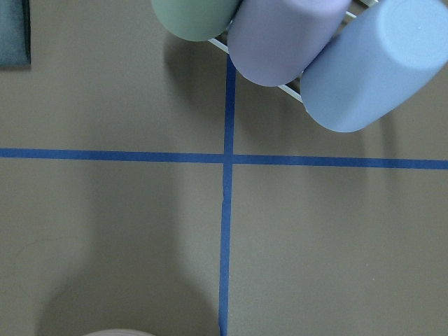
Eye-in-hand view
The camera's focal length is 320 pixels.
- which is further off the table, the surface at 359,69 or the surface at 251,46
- the surface at 359,69
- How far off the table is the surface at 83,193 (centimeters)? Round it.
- 0 centimeters
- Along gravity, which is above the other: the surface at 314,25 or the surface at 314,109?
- the surface at 314,25
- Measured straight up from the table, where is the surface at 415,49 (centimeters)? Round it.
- 16 centimeters
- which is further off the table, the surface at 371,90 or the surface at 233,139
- the surface at 371,90
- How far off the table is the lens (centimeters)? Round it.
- 35 centimeters
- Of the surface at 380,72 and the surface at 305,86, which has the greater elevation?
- the surface at 380,72
